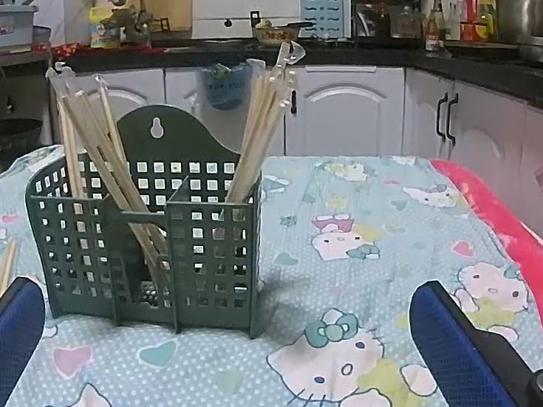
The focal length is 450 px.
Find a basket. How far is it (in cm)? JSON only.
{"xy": [93, 266], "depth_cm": 33.2}
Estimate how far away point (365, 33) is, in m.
1.810
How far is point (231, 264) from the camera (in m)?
0.314
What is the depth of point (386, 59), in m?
1.412
